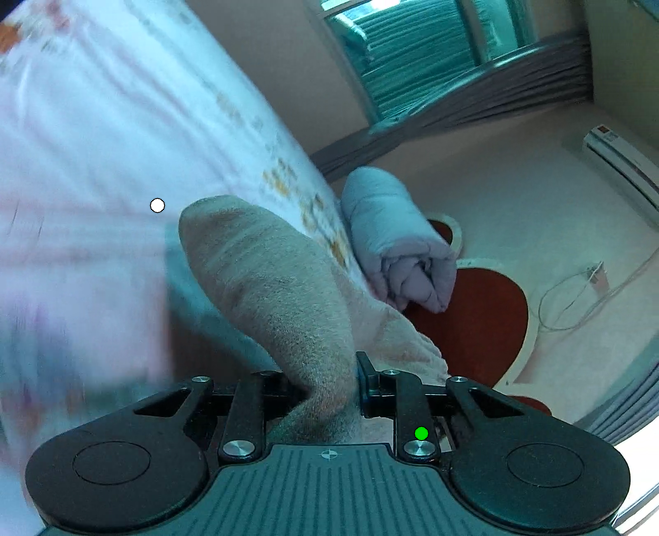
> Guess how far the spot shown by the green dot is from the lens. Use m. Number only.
0.068
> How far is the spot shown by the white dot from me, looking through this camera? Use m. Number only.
0.226
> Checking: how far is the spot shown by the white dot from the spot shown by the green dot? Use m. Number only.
0.253
